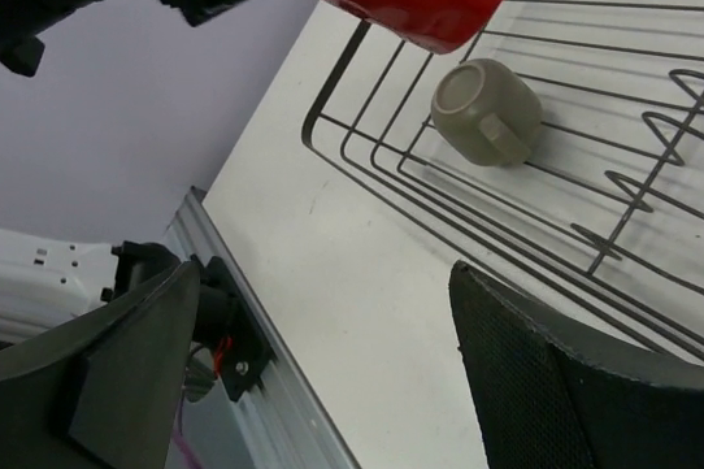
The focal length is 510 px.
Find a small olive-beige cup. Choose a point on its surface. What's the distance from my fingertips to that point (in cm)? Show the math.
Where the fingertips would meet: pixel (321, 263), depth ≈ 14.9 cm
Small olive-beige cup: pixel (487, 112), depth ≈ 32.7 cm
Forward = object depth - fingertip depth = 32.7 - 14.9 = 17.8 cm
Right of the fingertips ≈ 10.5 cm
Down from the fingertips ≈ -7.5 cm
Distance = sqrt(forward^2 + right^2 + down^2) = sqrt(17.8^2 + 10.5^2 + (-7.5)^2) = 22.0 cm
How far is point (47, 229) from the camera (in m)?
0.75
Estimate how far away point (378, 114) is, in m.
0.52
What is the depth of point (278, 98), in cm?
71.9
